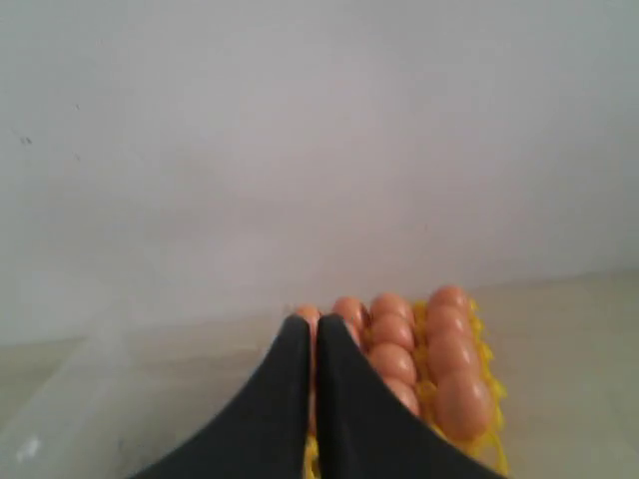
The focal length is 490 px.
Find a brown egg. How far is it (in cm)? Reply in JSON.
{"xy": [464, 406], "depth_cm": 36.5}
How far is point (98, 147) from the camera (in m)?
0.640
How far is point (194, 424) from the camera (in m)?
0.506
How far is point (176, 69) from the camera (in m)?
0.584
